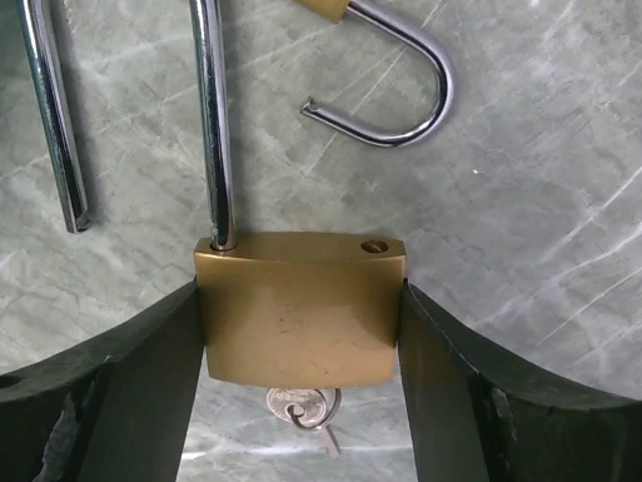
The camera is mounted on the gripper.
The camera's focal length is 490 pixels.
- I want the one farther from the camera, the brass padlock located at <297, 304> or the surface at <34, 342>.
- the surface at <34, 342>
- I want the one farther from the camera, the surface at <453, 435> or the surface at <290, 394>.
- the surface at <290, 394>
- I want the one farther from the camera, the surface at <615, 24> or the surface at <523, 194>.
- the surface at <523, 194>
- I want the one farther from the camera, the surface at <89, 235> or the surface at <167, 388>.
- the surface at <89, 235>
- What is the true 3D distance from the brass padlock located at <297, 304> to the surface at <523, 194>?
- about 7.0 cm
